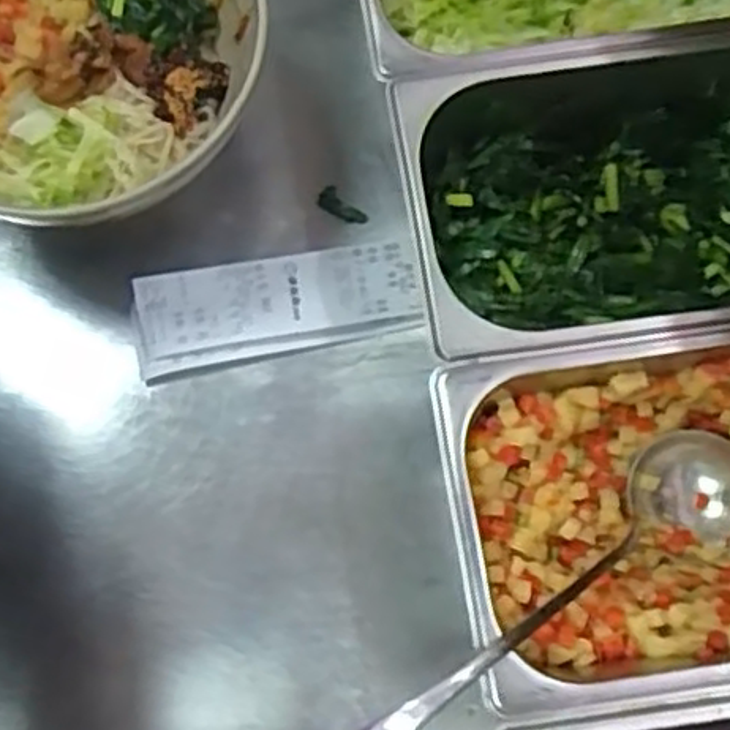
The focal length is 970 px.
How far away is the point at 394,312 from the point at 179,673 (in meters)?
0.25

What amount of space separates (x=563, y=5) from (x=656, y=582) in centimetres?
37.7

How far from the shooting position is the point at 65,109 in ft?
1.79

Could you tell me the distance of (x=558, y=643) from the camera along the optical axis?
51.7 cm

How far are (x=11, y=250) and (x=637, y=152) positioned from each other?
0.41 metres

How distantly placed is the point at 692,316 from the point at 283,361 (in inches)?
9.59

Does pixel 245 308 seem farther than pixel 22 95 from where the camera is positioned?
Yes

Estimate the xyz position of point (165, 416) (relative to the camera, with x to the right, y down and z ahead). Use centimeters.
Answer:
(-12.6, 3.2, 60.5)

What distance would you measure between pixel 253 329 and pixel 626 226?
24.5 cm

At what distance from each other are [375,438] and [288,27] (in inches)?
12.03

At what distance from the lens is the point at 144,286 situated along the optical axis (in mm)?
612

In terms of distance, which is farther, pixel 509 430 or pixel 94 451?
pixel 94 451

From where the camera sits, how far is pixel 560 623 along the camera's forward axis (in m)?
0.52

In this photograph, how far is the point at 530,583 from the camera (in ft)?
1.74

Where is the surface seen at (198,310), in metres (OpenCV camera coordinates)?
(-0.106, -0.035, 0.610)

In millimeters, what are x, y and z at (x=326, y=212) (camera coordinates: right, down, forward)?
(-26, -103, 646)

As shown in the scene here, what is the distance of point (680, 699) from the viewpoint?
48.2 centimetres

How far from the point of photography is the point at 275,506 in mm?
596

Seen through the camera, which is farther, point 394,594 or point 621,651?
point 394,594

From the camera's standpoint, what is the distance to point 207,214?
25.65 inches

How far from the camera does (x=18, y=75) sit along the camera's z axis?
1.806ft
